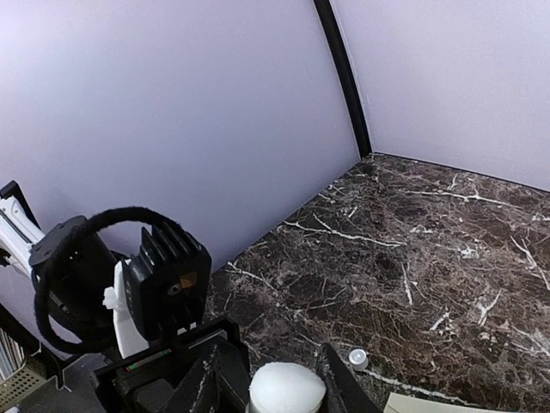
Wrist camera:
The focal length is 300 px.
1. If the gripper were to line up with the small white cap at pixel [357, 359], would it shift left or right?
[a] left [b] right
b
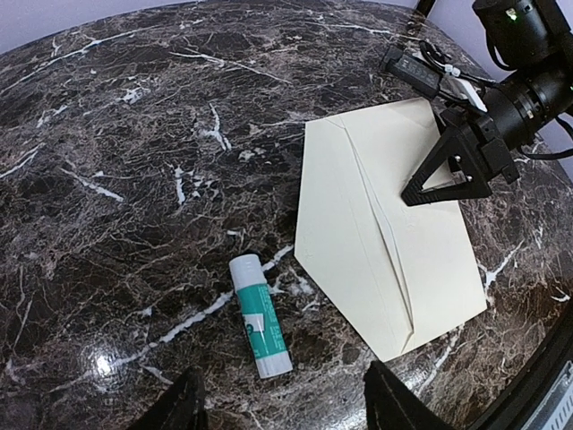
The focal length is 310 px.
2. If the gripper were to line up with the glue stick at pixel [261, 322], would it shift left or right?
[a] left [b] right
a
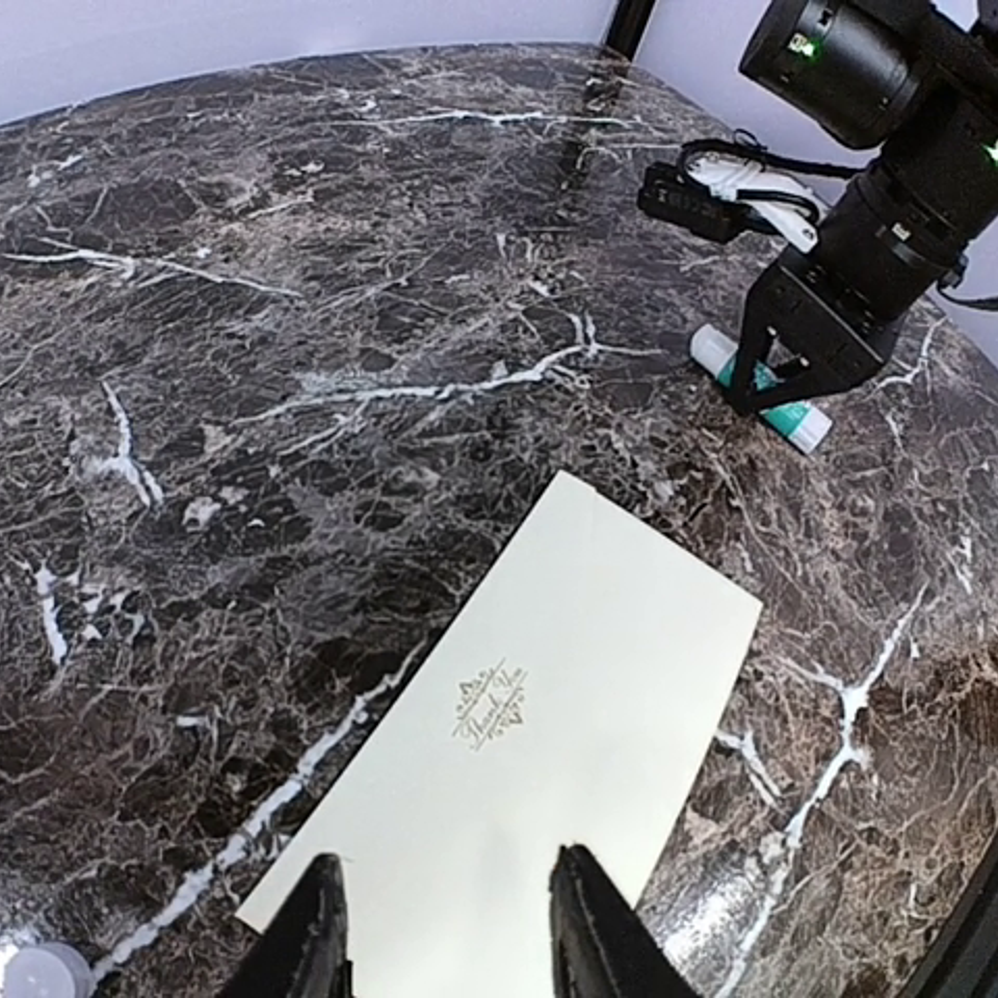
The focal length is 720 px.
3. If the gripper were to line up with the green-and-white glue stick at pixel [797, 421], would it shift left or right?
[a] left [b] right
b
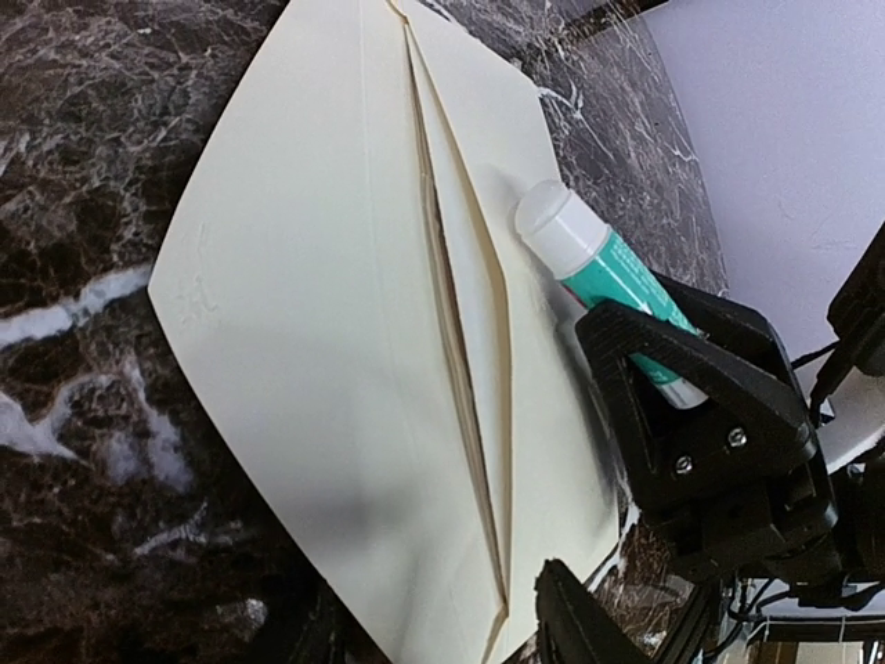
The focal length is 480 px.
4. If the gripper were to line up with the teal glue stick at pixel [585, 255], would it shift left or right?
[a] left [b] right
b
